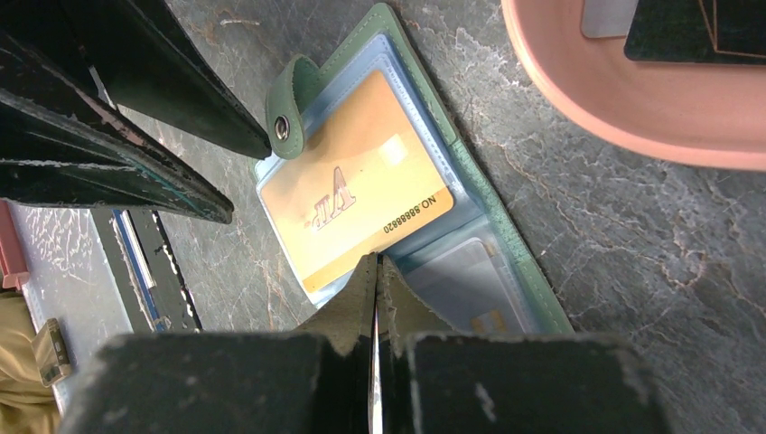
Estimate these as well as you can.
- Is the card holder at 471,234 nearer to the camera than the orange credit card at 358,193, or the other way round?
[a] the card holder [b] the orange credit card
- a
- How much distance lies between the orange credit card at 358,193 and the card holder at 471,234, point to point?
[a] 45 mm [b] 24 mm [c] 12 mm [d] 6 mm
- a
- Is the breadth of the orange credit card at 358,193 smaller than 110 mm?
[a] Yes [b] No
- a
